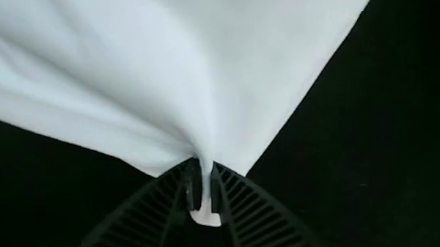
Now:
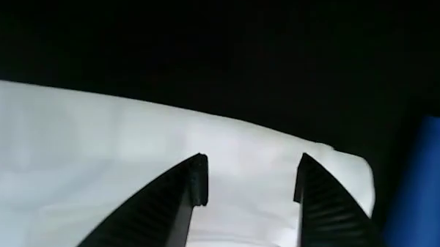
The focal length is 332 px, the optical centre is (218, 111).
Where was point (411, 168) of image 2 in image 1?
out of view
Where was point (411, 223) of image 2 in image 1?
out of view
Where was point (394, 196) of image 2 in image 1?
out of view
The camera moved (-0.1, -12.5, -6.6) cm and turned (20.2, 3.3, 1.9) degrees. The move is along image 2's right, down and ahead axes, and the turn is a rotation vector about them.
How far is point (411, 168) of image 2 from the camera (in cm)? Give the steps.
Same point in image 1: out of view, so can't triangulate
Depth ≈ 17.8 cm
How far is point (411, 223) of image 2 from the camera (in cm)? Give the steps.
Same point in image 1: out of view, so can't triangulate
Depth ≈ 17.3 cm
